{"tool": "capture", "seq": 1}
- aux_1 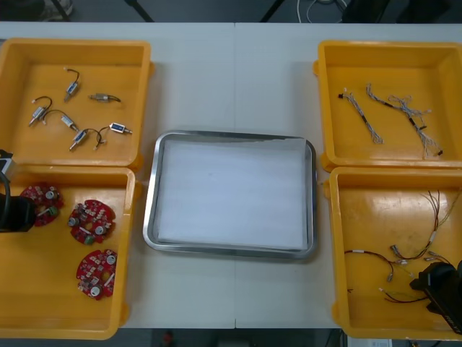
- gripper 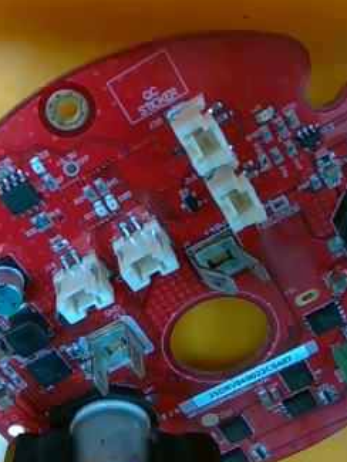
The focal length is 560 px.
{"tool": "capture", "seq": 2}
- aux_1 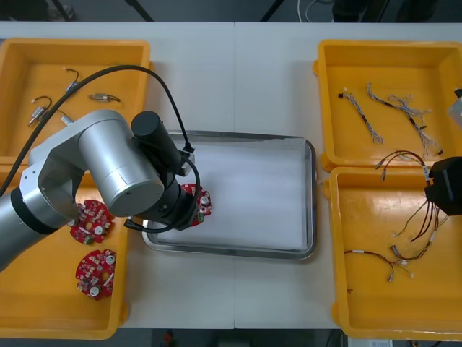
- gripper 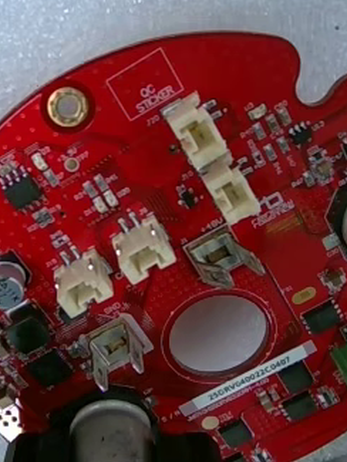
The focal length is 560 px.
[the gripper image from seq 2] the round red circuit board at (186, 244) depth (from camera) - 10.6 centimeters
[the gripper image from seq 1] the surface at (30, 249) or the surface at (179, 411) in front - The surface at (30, 249)
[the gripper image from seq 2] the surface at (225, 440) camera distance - 13.2 centimeters
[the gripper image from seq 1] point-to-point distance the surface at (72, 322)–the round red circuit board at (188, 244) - 2.2 centimeters
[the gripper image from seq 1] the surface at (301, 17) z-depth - 8.4 centimeters
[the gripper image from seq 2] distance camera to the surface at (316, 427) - 13.6 centimeters
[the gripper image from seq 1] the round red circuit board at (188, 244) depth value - 9.2 centimeters
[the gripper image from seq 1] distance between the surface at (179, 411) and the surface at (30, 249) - 4.6 centimeters
